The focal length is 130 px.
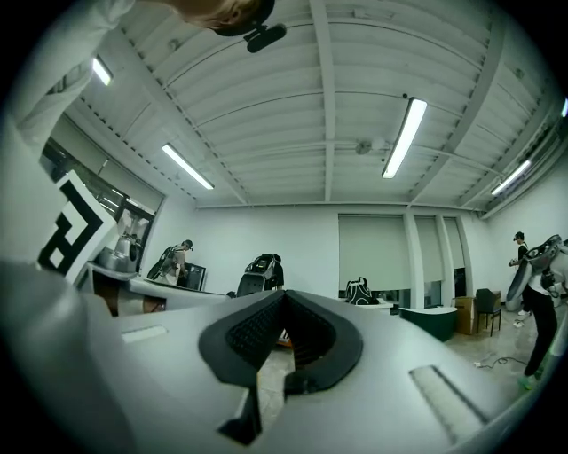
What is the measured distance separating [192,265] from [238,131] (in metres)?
2.75

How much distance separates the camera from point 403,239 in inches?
89.03

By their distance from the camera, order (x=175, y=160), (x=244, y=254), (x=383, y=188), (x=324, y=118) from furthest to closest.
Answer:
(x=244, y=254)
(x=383, y=188)
(x=175, y=160)
(x=324, y=118)

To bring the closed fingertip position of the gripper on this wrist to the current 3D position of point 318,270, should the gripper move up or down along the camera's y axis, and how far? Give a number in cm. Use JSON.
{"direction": "down", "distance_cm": 74.8}

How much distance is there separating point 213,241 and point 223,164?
6.165ft

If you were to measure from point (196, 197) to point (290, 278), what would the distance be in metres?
3.29

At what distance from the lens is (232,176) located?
7.976ft

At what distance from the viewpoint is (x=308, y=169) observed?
6.908ft

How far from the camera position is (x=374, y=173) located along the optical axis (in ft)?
6.26

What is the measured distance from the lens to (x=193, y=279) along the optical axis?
2533mm

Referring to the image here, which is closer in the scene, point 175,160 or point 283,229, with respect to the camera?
point 175,160

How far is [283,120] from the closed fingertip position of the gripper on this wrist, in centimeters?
182.5

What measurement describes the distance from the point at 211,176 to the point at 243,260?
1.87 meters

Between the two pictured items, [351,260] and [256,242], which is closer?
[351,260]

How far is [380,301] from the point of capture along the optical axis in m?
1.63

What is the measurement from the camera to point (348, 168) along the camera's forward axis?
1945 mm

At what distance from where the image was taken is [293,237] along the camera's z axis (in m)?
2.69

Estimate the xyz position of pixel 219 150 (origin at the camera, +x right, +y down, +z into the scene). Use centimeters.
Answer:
(-105.2, -120.7, 184.7)

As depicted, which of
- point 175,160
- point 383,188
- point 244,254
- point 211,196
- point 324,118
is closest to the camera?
point 324,118

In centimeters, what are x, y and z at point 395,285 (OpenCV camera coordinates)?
(203.8, 109.5, 202.1)

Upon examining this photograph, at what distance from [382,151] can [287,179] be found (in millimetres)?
1605

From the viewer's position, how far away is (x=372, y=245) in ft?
7.81

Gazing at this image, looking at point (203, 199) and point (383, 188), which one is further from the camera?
point (203, 199)

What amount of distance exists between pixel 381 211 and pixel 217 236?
3.74 m

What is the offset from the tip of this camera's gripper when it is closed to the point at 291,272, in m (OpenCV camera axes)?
(0.101, 0.803, 2.338)

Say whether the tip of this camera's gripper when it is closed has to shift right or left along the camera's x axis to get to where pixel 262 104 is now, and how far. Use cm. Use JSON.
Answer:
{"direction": "left", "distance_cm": 26.2}

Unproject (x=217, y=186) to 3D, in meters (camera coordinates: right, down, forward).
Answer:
(-1.543, -0.903, 2.799)
